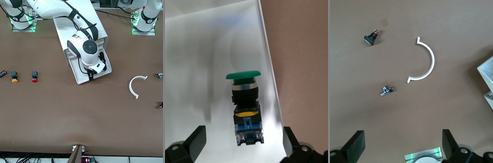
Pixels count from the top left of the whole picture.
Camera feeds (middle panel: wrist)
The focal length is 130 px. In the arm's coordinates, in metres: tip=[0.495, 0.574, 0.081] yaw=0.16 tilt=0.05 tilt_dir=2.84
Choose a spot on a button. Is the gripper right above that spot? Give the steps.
Button: at (245, 109)
Where the gripper would land: (245, 129)
Offset right in the image ~ 0.002 m
Offset up in the image ~ 0.033 m
Image right, in the arm's axes = (cos(yaw), sin(yaw)) = (cos(0.16), sin(0.16)) = (0.987, 0.159)
Image up, in the arm's axes = (-sin(yaw), cos(yaw)) = (-0.159, 0.987)
Move = offset right * image right + offset up * image up = 0.002 * (0.987, 0.159) + 0.033 * (-0.159, 0.987) = (-0.003, 0.033) m
Goal = tip + move = (0.495, 0.574) + (-0.003, 0.033) = (0.492, 0.607) m
Length of the move = sqrt((-0.003)**2 + 0.033**2) = 0.033 m
Lined up (within 0.02 m)? 0.033 >= 0.02, so no
